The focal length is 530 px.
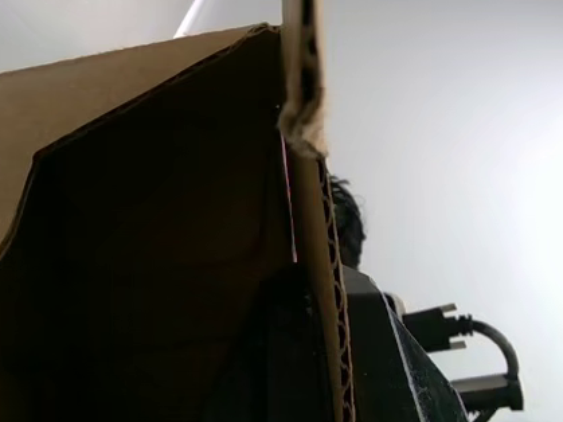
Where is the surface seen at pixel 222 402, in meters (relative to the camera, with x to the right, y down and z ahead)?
(-0.007, 0.024, 0.065)

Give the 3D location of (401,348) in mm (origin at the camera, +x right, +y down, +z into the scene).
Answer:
(16, 18, 70)

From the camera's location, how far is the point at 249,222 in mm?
125

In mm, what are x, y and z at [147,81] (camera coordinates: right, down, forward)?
(-19, -18, 75)

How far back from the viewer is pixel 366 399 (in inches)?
2.47

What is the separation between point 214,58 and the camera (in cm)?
7.7

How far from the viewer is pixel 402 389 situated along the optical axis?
64mm

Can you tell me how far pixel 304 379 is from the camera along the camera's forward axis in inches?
2.58

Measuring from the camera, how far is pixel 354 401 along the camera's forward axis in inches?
2.44

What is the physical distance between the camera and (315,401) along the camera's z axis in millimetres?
63

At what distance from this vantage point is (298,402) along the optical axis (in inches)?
2.48

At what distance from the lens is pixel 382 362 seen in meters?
0.067
